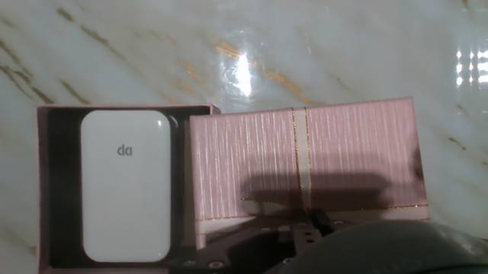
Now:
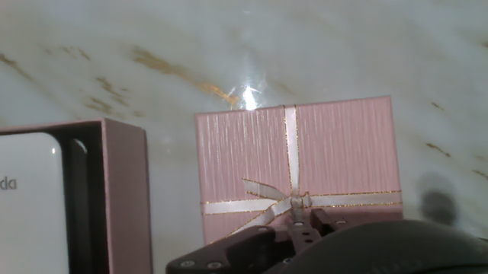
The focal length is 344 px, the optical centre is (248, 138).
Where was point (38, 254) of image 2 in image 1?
[148, 208]
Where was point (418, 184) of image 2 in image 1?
[438, 170]
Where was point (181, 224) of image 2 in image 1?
hidden
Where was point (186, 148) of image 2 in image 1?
hidden
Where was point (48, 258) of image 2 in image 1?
[156, 211]
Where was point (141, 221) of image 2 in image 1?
hidden
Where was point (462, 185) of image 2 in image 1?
[472, 172]
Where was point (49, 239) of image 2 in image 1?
[157, 197]
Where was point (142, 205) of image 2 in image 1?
hidden
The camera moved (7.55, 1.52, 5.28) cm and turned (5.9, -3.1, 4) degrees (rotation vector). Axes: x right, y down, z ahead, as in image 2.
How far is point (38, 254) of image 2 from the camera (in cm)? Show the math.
In image 1: (148, 208)
Lens distortion: small
Corrected for the turn = (148, 208) rotated by (-5.9, 3.1, -4) degrees = (172, 251)
Shift in x = 172 − 38 = 134 px
Pixels from centre = 172 − 248 = -76 px
Depth = (focal length × move right − pixels from centre × move ahead) ÷ shift = (344 × 7.55 − (-76) × 5.28) ÷ 134 = (2597.2 − (-401.28)) ÷ 134 = 2998.48 ÷ 134 = 22.4 cm
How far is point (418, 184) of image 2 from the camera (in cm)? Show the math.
In image 1: (438, 170)
Lens distortion: small
Corrected for the turn = (438, 170) rotated by (-5.9, 3.1, -4) degrees = (469, 193)
Shift in x = 469 − 418 = 51 px
Pixels from centre = 469 − 248 = 221 px
Depth = (focal length × move right − pixels from centre × move ahead) ÷ shift = (344 × 7.55 − 221 × 5.28) ÷ 51 = (2597.2 − 1166.88) ÷ 51 = 1430.32 ÷ 51 = 28.0 cm
